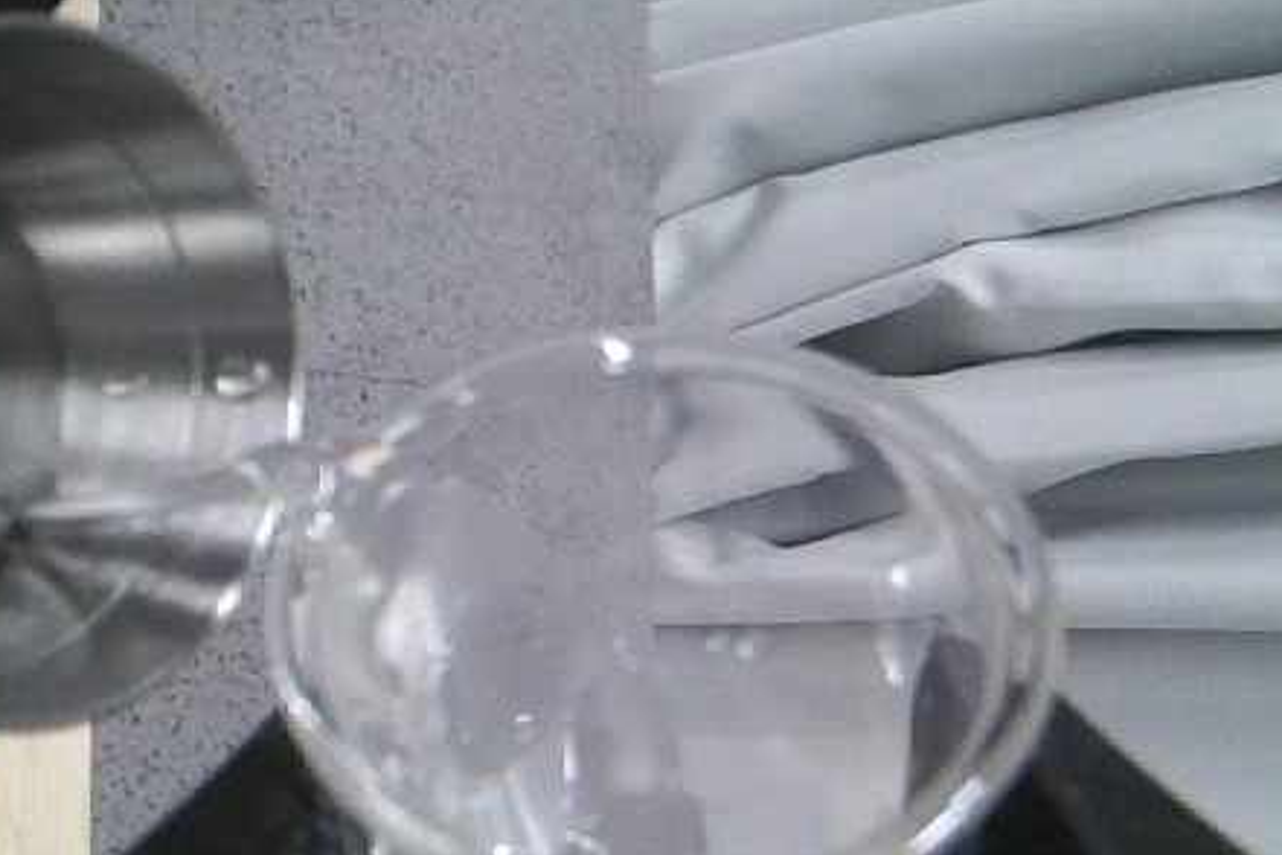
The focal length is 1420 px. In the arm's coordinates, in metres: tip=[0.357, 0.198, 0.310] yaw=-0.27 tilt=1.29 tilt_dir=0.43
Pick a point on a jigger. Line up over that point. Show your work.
Jigger: pixel (15, 295)
Spot straight below the gripper: (557, 757)
Error right in the picture ~ -0.032 m
Error up in the picture ~ 0.037 m
Picture right, in the arm's axes = (cos(yaw), sin(yaw)) = (cos(-0.27), sin(-0.27)) = (0.964, -0.267)
Picture up, in the arm's axes = (-sin(yaw), cos(yaw)) = (0.267, 0.964)
Move = error right * picture right + error up * picture up = -0.032 * (0.964, -0.267) + 0.037 * (0.267, 0.964) = (-0.021, 0.044) m
Goal = tip + move = (0.357, 0.198) + (-0.021, 0.044) = (0.336, 0.242) m
Length of the move = sqrt((-0.021)**2 + 0.044**2) = 0.049 m
Lined up before moving (within 0.02 m)? 0.049 >= 0.02, so no
